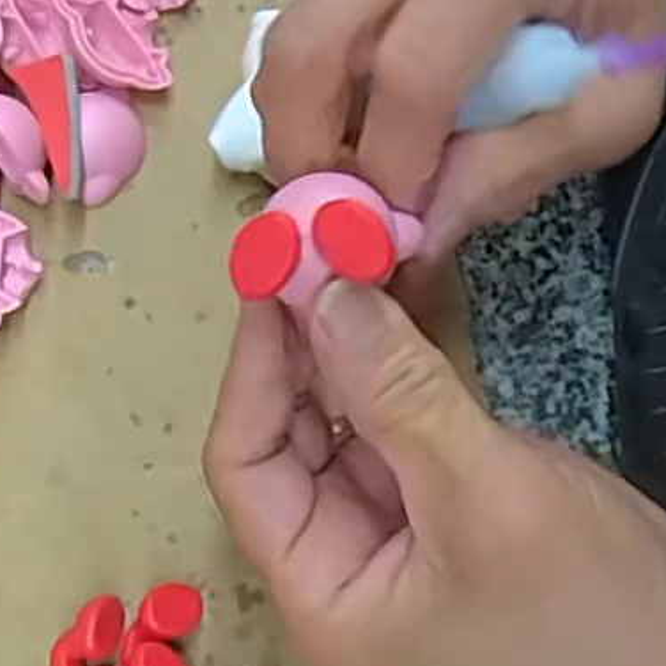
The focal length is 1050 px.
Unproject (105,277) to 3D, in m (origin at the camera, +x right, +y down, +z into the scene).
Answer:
(-0.064, -0.016, 0.290)

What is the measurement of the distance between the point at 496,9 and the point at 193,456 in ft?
0.451

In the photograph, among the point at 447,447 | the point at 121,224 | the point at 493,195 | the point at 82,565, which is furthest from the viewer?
the point at 121,224

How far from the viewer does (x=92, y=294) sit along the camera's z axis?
0.289m

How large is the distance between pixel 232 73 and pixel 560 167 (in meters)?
0.120

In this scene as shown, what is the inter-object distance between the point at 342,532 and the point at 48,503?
0.292ft

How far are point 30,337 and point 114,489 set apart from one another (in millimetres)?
48

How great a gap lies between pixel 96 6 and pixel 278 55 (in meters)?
0.107

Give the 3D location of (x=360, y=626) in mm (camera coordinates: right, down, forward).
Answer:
(6, 60, 215)

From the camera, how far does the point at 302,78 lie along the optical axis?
210 millimetres

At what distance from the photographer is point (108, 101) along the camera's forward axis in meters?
0.295

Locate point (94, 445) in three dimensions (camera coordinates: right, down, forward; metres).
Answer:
(-0.064, 0.030, 0.278)

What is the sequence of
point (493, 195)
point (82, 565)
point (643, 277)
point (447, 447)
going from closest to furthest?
point (447, 447) < point (493, 195) < point (82, 565) < point (643, 277)

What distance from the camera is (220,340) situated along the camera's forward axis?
287 millimetres

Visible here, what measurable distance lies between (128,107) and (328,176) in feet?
0.338

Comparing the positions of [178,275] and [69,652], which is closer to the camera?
[69,652]

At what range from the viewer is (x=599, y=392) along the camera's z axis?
29.0 centimetres

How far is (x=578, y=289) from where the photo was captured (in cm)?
29.8

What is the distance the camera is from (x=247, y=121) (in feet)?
0.938

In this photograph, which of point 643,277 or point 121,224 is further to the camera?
point 643,277

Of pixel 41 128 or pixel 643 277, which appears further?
pixel 643 277

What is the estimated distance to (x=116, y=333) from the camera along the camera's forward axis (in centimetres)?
28.7

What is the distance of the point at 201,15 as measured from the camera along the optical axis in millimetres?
315
